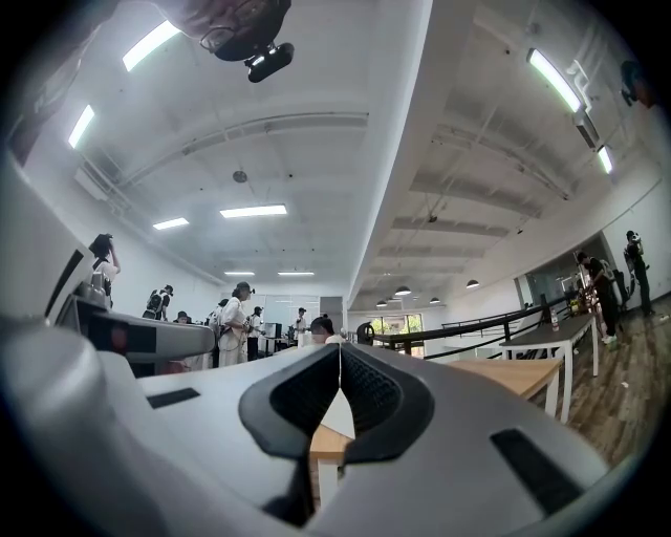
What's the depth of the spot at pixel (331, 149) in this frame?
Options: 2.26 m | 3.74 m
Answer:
2.26 m
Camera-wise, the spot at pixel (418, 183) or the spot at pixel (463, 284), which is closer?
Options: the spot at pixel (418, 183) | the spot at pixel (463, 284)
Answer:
the spot at pixel (418, 183)
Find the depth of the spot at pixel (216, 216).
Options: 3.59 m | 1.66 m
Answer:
3.59 m
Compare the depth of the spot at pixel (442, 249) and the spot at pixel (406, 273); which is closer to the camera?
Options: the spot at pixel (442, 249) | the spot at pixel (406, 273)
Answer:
the spot at pixel (442, 249)
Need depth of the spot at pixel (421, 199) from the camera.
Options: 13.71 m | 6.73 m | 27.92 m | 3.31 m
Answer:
3.31 m
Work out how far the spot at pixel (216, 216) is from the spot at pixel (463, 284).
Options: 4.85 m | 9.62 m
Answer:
9.62 m
